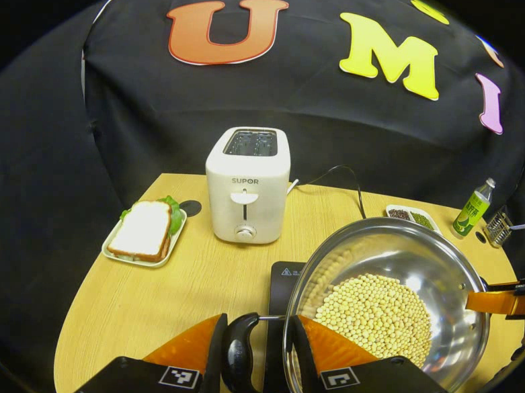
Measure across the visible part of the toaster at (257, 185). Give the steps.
Actual size ≈ 10.7 cm
Edge pixels: (207, 185), (288, 185)
Size in pixels = 288 - 207 = 81 px
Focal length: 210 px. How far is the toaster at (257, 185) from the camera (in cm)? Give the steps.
Depth = focal length * actual size / size in pixels = 210 * 10.7 / 81 = 27.7 cm
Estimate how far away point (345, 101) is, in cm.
43.4
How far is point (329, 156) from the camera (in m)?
0.55
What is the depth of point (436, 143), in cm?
47.3
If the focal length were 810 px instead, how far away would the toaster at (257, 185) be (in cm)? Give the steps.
Depth = focal length * actual size / size in pixels = 810 * 10.7 / 81 = 107.0 cm
